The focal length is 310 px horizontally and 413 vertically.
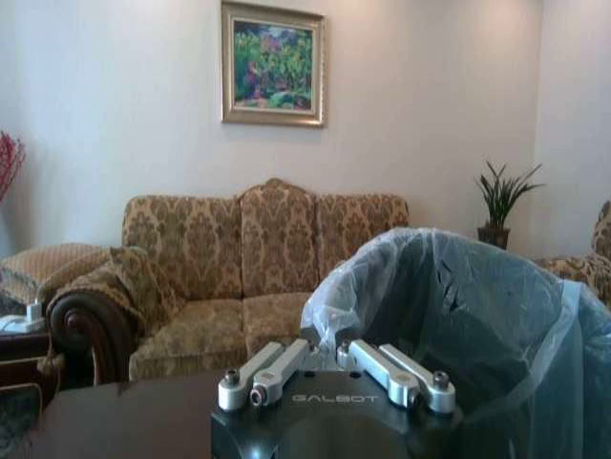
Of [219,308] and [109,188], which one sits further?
[109,188]

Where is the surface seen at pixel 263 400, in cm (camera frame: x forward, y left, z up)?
(14.7, 2.1, -6.0)

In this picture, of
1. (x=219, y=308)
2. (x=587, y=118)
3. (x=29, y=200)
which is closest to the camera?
(x=219, y=308)

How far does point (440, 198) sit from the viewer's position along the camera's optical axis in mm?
2839

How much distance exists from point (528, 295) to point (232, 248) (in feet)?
6.502

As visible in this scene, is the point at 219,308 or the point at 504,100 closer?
the point at 219,308

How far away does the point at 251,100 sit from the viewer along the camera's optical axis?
7.748 feet

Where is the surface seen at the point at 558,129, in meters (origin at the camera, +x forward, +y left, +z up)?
(2.891, -2.376, 0.722)

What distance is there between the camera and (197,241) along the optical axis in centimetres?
203.7

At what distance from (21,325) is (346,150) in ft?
7.129

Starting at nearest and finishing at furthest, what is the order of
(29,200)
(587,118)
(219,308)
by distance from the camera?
1. (219,308)
2. (29,200)
3. (587,118)

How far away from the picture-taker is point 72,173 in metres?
2.124

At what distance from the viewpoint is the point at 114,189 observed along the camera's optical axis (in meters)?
2.189

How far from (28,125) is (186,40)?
1119mm

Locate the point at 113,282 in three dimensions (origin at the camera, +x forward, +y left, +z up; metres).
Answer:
(1.507, 0.949, -0.187)

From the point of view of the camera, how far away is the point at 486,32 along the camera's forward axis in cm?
284.2

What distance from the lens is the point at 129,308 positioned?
1.477 m

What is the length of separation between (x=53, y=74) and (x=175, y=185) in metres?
0.918

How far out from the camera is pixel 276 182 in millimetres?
2373

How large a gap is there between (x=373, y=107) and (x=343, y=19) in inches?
22.83

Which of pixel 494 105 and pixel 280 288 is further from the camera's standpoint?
pixel 494 105

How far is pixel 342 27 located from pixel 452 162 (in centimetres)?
135.5

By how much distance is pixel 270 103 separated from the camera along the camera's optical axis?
239.7 cm
